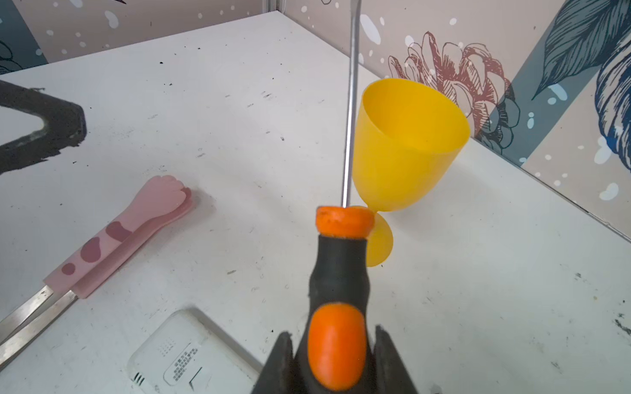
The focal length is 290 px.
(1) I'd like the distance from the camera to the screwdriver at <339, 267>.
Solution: 8.4 cm
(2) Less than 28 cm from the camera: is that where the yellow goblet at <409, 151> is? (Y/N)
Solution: Y
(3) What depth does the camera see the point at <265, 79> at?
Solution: 49.6 cm
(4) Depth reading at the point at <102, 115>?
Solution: 39.9 cm
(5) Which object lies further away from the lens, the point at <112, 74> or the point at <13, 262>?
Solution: the point at <112, 74>
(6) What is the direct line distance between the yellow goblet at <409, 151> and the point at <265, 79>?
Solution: 38.1 cm
